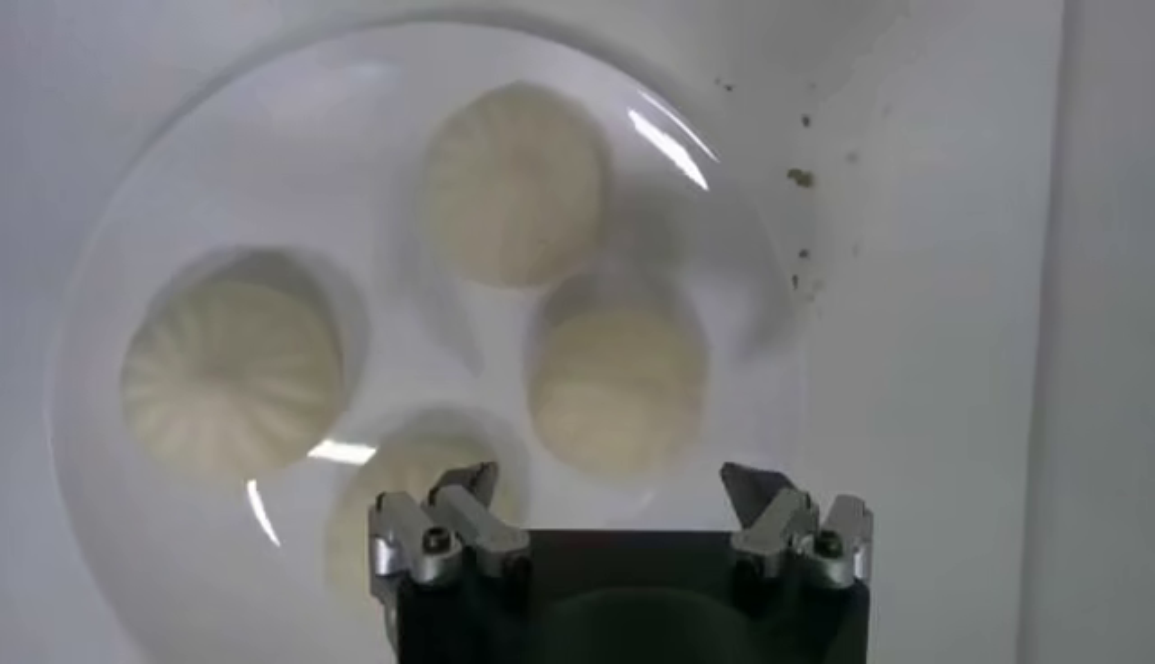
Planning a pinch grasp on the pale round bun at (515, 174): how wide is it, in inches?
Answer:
about 3.1in
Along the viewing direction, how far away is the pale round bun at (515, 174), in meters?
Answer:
about 0.265m
